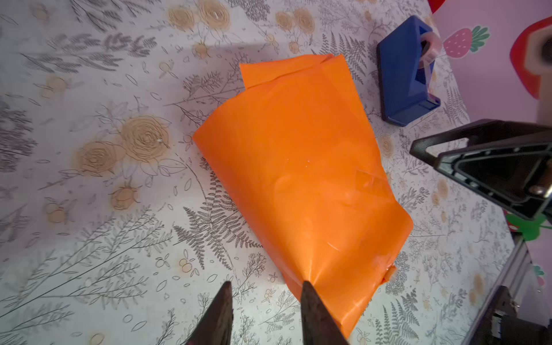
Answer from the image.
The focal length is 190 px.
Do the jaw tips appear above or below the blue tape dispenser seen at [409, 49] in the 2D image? Below
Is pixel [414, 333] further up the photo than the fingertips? No
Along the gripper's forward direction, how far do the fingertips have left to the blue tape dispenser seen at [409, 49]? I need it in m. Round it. Roughly 0.31 meters
